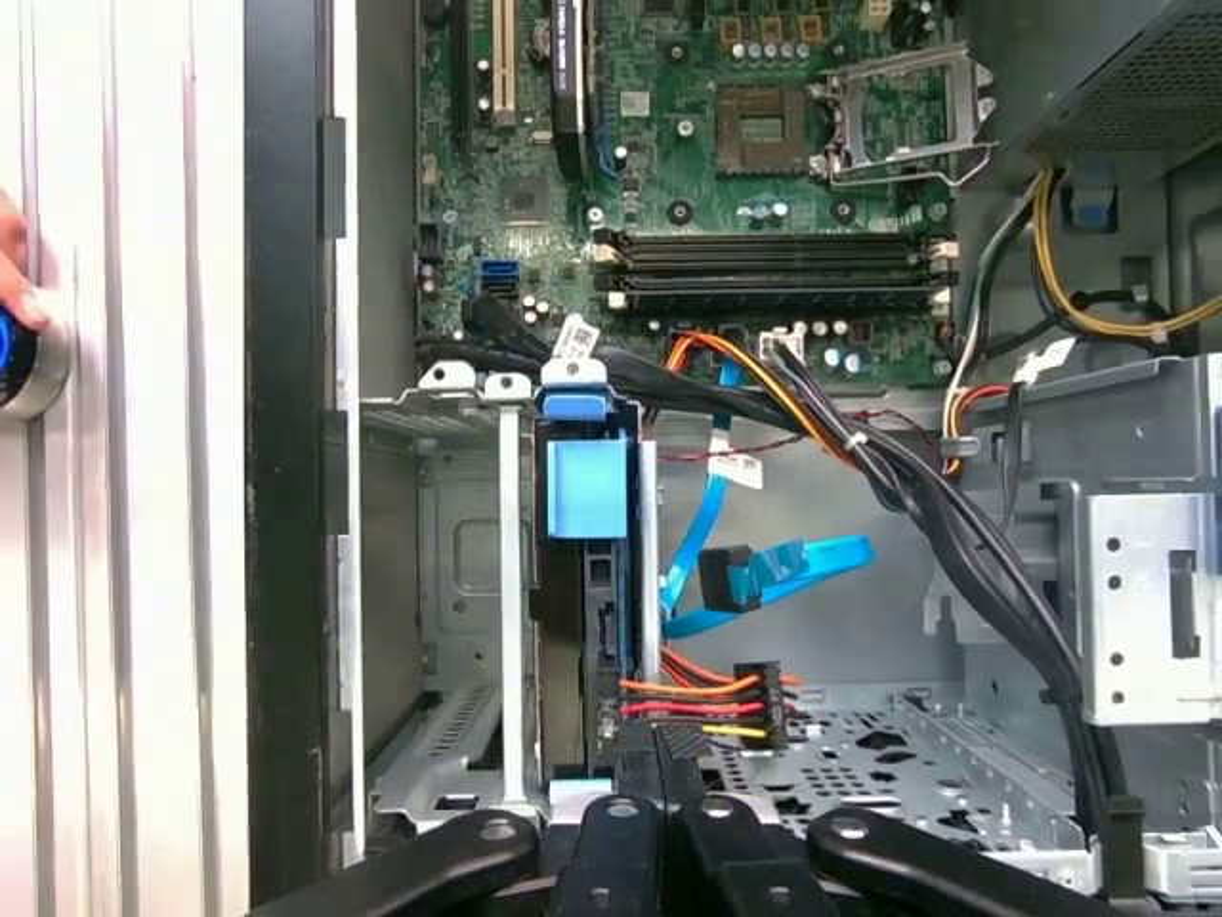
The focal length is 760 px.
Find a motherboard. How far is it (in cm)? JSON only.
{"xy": [631, 172], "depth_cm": 34.6}
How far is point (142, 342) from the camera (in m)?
0.365
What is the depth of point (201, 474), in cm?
36.3
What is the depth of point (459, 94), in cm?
34.0
